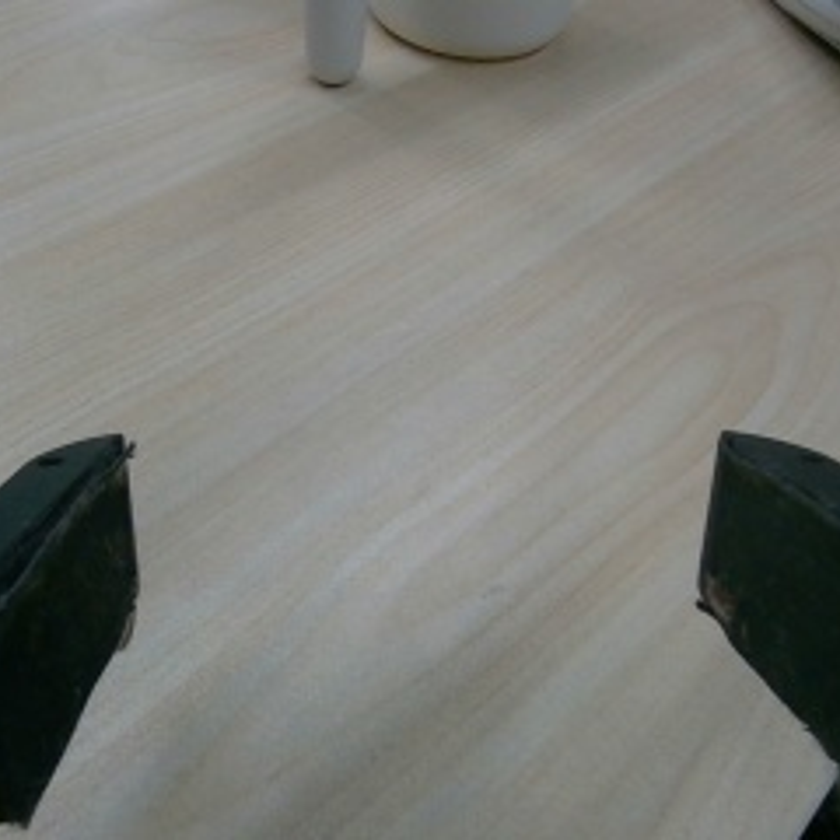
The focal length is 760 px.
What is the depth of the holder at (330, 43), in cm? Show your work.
Actual size ≈ 1.7 cm
Edge pixels: (306, 43), (362, 43)
Apparent size = 362 − 306 = 56 px
Depth = focal length × actual size ÷ apparent size = 760 × 1.7 ÷ 56 = 23.1 cm
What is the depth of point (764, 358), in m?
0.18
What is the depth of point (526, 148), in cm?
22.3
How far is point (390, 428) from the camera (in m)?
0.16
